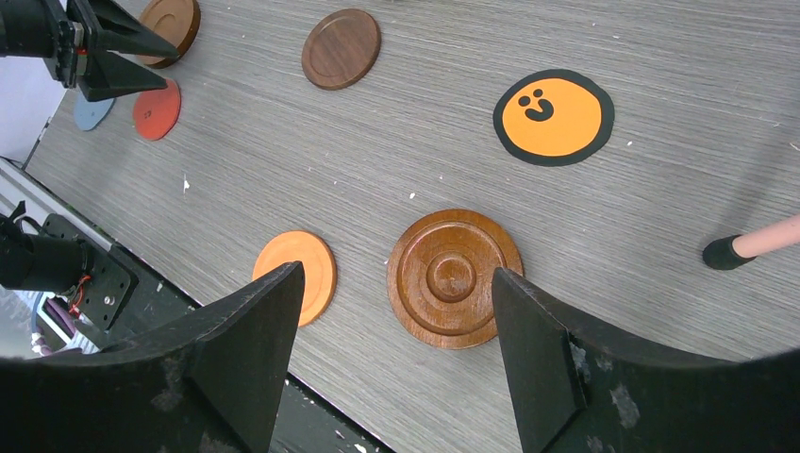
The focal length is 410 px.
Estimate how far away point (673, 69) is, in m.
0.30
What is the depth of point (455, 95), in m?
0.36
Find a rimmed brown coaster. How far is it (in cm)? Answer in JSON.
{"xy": [168, 24], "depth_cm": 52.6}
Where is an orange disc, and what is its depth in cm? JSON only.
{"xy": [157, 109], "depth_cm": 50.6}
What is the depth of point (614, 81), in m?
0.31
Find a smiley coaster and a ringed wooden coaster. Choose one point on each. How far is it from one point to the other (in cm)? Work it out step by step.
Smiley coaster: pixel (554, 110), depth ≈ 32.4 cm
Ringed wooden coaster: pixel (451, 250), depth ≈ 32.5 cm
Gap in the image plane ≈ 13.8 cm
Depth gap = 32.5 - 32.4 = 0.1 cm
Distance = √(gap in the image plane² + depth gap²) = √(13.8² + 0.1²) = 13.8 cm
